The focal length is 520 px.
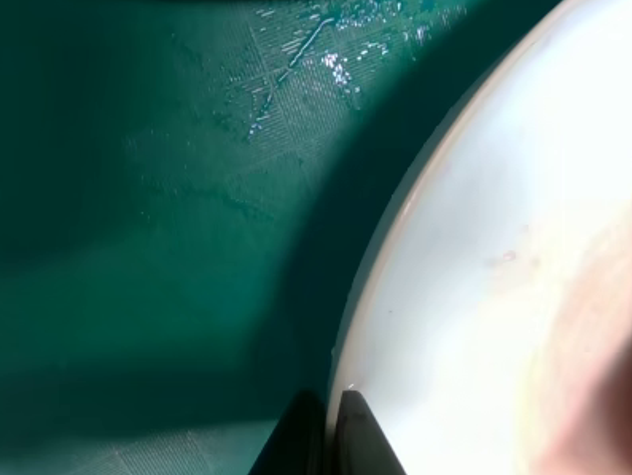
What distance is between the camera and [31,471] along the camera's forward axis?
0.088 metres

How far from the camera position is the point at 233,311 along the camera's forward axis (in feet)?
0.300

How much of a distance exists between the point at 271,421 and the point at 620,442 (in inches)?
3.57

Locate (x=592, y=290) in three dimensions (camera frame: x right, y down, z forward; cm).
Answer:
(6.1, 1.2, 11.3)

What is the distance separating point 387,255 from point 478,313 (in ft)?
0.083

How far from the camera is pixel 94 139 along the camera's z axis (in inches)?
3.06

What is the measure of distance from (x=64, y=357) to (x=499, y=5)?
0.095m

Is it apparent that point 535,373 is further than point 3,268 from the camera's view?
Yes

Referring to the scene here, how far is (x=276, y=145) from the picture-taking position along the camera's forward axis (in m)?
0.086

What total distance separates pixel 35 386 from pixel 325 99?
0.067m

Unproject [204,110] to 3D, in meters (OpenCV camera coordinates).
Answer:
(-0.017, -0.020, 0.081)

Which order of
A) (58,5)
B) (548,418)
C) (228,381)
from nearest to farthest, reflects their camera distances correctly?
(58,5) → (228,381) → (548,418)

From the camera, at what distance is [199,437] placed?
0.315ft

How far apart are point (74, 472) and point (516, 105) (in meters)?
0.103

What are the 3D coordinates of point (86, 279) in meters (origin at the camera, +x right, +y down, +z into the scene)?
(-0.036, 0.007, 0.082)

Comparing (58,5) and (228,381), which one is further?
(228,381)

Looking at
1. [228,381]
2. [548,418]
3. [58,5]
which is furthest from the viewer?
[548,418]

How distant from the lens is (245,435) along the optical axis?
9.9cm

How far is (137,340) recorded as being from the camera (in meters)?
0.088

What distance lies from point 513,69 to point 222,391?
7.9cm

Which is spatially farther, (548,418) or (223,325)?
(548,418)

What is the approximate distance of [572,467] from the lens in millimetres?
125

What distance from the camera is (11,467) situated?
87mm
